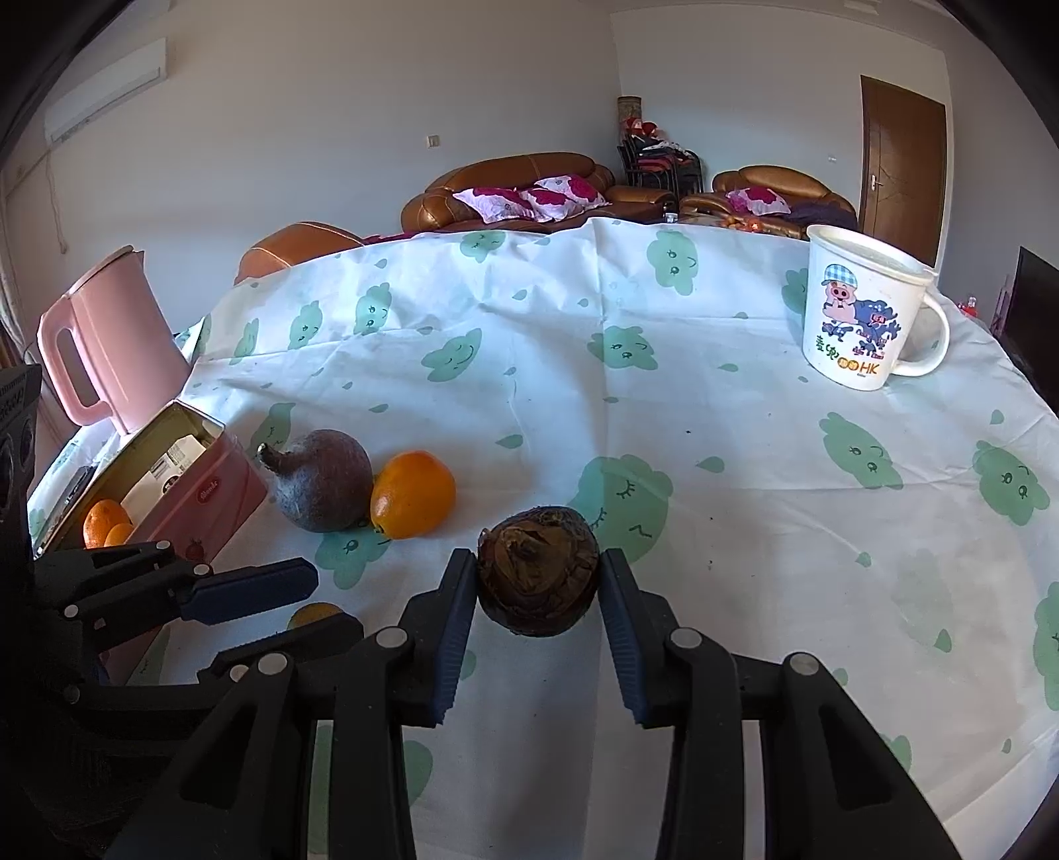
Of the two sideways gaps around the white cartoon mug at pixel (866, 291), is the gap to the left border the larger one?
Yes

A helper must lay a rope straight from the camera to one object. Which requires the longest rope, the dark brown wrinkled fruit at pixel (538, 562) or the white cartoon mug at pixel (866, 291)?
The white cartoon mug

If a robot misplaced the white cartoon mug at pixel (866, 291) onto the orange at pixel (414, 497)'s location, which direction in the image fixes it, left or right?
Right

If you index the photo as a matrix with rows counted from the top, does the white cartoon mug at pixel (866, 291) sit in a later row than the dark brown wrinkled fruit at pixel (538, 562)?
No

